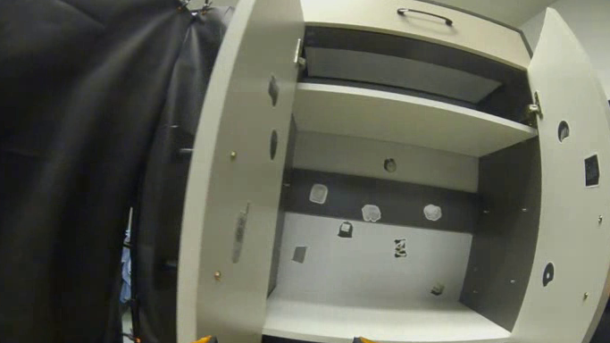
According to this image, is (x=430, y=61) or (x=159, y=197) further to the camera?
(x=159, y=197)

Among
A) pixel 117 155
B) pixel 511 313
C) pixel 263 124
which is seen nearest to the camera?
pixel 263 124

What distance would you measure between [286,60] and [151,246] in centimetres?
67.8

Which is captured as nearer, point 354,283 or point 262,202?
point 262,202

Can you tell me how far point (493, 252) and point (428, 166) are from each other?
0.295 metres

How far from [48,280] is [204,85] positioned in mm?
784

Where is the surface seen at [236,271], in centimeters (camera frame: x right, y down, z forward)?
(-6.1, 10.0, 23.3)

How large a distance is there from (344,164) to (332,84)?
25.8 centimetres

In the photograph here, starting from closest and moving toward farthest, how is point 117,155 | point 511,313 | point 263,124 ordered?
point 263,124 → point 511,313 → point 117,155

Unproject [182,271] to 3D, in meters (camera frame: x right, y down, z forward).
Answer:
(-0.079, 0.071, 0.160)

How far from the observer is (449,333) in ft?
1.258

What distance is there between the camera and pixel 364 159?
0.711 m

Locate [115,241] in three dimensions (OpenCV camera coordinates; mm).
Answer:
(-513, 194, 629)

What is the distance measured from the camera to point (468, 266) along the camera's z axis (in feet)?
2.026

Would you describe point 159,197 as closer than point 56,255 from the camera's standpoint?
No

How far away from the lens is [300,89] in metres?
0.496

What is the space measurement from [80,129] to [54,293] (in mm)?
422

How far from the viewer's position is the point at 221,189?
19.3 cm

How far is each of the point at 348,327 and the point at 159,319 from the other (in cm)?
62.3

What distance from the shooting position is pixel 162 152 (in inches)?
30.56

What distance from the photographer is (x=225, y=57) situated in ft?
0.627

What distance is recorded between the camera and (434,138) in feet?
2.076

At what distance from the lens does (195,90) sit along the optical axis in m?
0.871
